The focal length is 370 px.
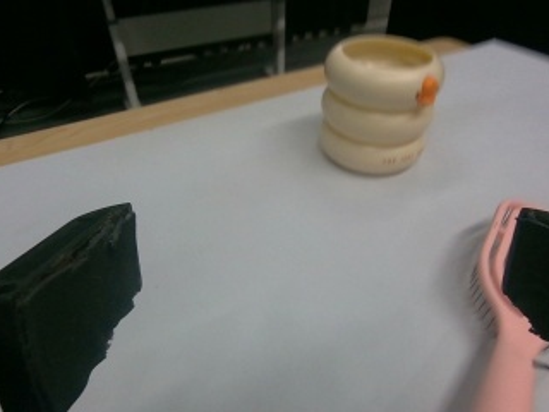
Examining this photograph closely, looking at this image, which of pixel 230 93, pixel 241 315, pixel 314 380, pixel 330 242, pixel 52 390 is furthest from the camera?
pixel 230 93

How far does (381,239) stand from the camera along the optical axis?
0.29m

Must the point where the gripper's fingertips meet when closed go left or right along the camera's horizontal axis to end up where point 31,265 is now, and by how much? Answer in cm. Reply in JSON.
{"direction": "left", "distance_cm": 5.4}

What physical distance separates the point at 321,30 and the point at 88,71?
1431 mm

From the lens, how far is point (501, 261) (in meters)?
0.23

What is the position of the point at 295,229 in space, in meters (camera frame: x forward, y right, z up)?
(0.297, 0.017, -0.018)

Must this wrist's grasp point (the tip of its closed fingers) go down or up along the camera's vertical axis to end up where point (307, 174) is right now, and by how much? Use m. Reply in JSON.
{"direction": "up", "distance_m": 0.038}

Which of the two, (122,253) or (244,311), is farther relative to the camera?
(244,311)

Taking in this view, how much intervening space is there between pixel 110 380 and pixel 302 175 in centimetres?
22.2

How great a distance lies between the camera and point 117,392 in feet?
0.67

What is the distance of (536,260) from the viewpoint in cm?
7.7

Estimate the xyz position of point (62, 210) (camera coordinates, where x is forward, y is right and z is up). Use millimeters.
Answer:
(315, -177, -3)

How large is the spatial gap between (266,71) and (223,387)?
207.5 cm

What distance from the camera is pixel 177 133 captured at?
1.338 ft

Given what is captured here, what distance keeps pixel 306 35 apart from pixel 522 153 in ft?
7.31

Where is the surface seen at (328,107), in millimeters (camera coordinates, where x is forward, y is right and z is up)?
(333, 49, 89)

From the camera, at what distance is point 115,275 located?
0.08m

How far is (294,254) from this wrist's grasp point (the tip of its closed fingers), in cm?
16.6

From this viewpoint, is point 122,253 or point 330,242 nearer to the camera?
point 122,253

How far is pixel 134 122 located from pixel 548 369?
455 millimetres

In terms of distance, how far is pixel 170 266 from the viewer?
0.884 feet

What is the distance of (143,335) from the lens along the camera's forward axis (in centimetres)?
23.0

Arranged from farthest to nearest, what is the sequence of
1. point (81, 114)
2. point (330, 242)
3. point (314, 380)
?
point (81, 114) → point (330, 242) → point (314, 380)

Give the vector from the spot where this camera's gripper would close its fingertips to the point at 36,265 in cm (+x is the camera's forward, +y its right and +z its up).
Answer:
(-5.0, -5.3, -0.2)

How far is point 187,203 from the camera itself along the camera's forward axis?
321mm

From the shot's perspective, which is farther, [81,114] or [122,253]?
[81,114]
